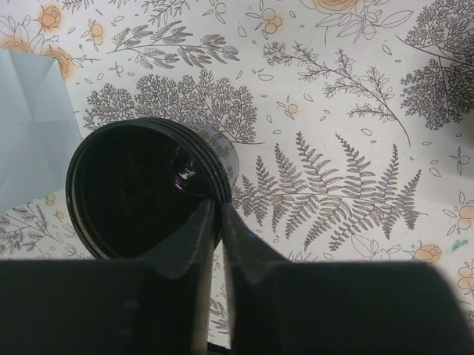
Where does the black cup sit laterally compared with the fingertips?
Left 56 millimetres.
Forward gap along the gripper's pointing direction between gripper tips and the black cup?
Approx. 61 millimetres.
